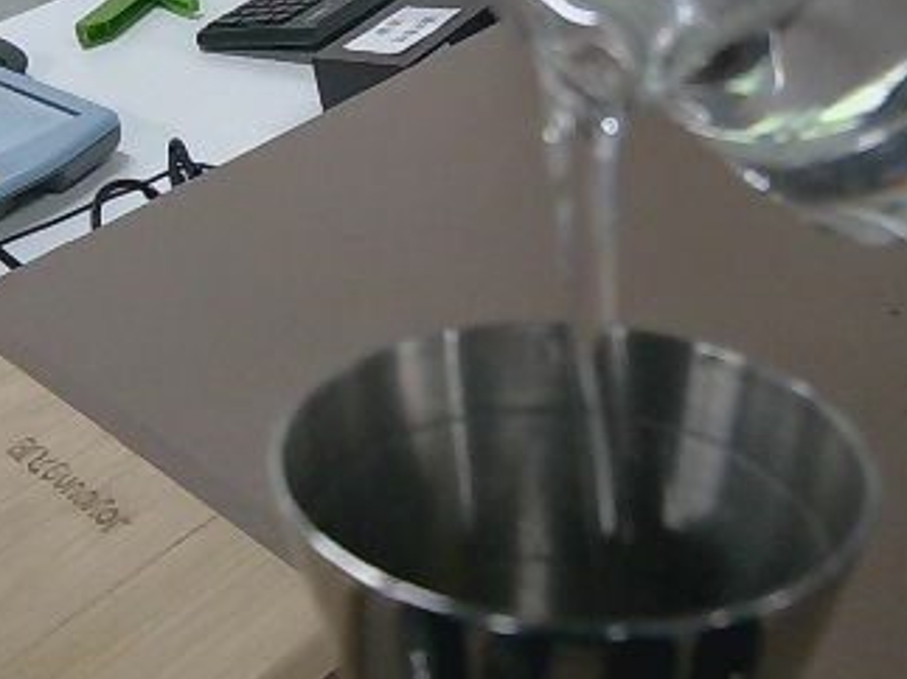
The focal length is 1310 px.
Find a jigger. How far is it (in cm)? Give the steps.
Location: (565, 669)
Opposite edges: (310, 579), (841, 579)
Apparent size = 841 − 310 = 531 px
Real size ≈ 5.2 cm
Depth = focal length × real size ÷ apparent size = 1310 × 5.2 ÷ 531 = 12.8 cm
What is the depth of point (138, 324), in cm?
55.0
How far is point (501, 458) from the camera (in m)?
0.160
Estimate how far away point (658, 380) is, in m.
0.158
